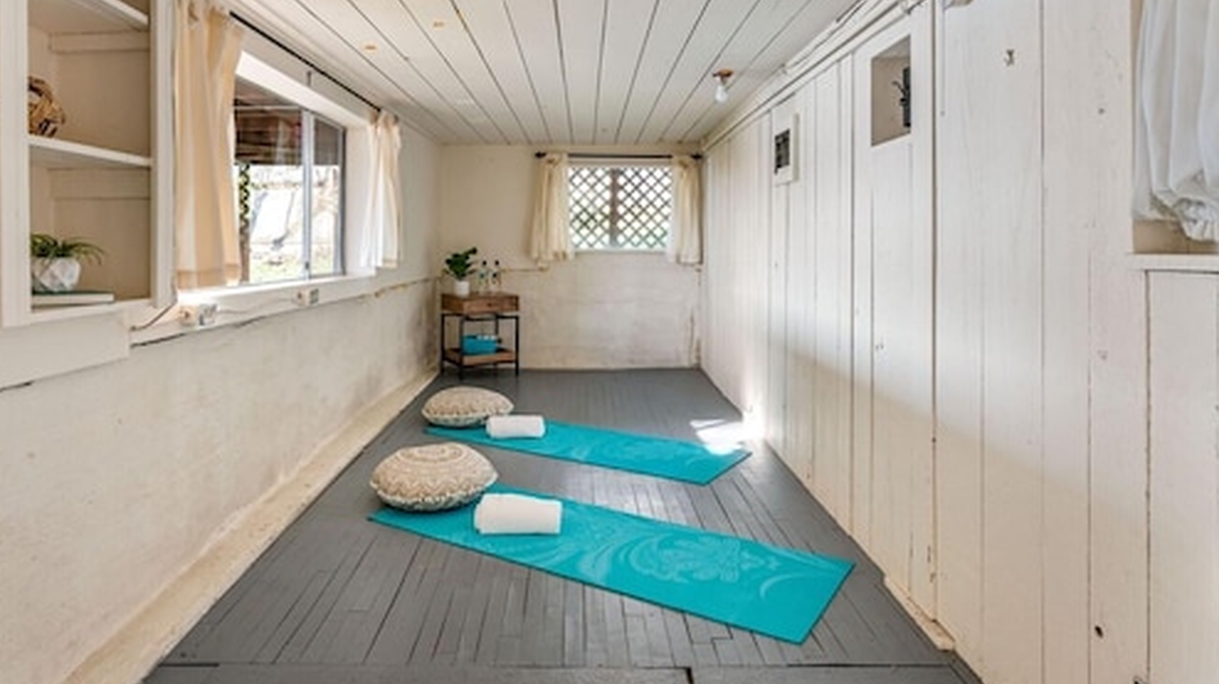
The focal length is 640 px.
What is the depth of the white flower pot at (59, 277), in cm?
141.3
